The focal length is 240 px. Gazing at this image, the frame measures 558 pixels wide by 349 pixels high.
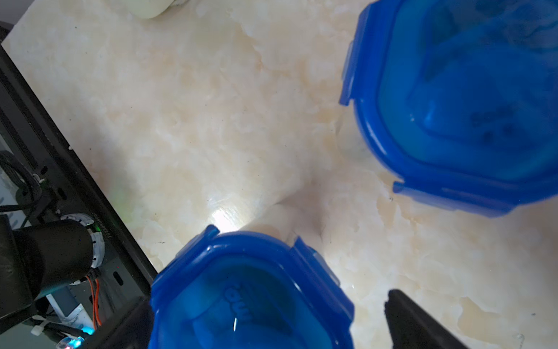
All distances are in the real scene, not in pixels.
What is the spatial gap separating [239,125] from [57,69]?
23.4 centimetres

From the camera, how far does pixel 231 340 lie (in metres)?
0.091

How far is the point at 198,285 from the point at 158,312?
20 millimetres

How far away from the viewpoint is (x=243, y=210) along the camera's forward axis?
24.4 centimetres

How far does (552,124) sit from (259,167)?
0.194 m

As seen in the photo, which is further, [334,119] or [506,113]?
[334,119]

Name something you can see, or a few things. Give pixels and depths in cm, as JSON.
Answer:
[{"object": "blue lid", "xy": [249, 320], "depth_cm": 9.3}]

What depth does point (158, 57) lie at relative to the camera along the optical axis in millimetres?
255

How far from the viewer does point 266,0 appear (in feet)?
0.787

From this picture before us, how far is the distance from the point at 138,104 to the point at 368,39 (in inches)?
10.03

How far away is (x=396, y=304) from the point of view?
0.308 ft

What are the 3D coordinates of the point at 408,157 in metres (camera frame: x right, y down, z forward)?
(0.045, -0.006, 0.086)

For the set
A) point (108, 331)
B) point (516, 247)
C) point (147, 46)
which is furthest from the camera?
point (147, 46)

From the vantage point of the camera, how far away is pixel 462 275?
0.221 metres

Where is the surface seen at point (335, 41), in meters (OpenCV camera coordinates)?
(0.053, -0.118, 0.232)

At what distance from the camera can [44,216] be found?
0.262 m

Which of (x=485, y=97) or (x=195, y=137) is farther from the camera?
(x=195, y=137)

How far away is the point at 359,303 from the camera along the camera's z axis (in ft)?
0.758
